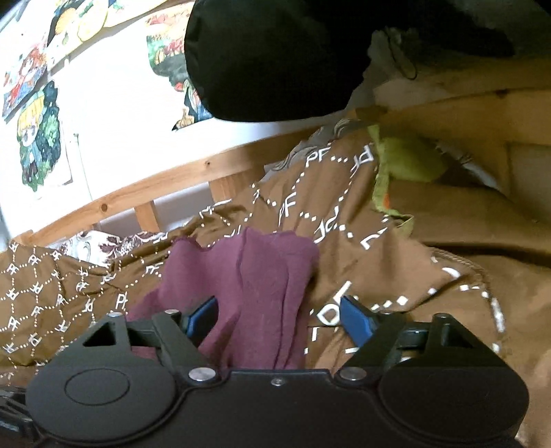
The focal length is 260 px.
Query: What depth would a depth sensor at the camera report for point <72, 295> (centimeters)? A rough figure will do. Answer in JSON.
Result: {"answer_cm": 37}
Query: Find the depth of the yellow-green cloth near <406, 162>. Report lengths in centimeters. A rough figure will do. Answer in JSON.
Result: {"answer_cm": 25}
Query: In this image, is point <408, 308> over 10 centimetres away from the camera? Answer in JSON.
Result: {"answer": true}
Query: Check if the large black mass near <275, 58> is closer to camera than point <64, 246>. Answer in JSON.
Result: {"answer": true}
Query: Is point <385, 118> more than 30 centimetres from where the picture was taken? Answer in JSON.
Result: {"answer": true}
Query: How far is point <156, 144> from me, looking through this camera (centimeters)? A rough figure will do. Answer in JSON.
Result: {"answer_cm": 55}
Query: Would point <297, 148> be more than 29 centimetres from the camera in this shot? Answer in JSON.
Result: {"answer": true}
